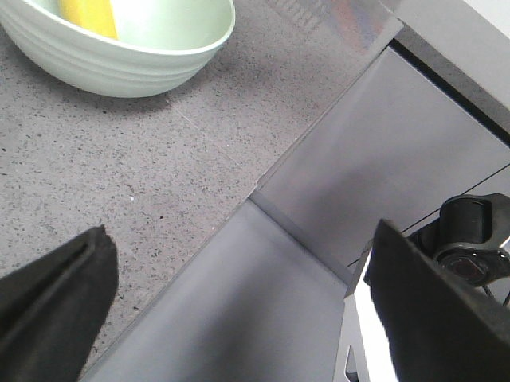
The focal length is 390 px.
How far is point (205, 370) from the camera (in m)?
1.054
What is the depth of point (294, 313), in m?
1.281
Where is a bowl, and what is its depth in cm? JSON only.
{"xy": [169, 37], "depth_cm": 39.1}
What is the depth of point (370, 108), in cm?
100.9
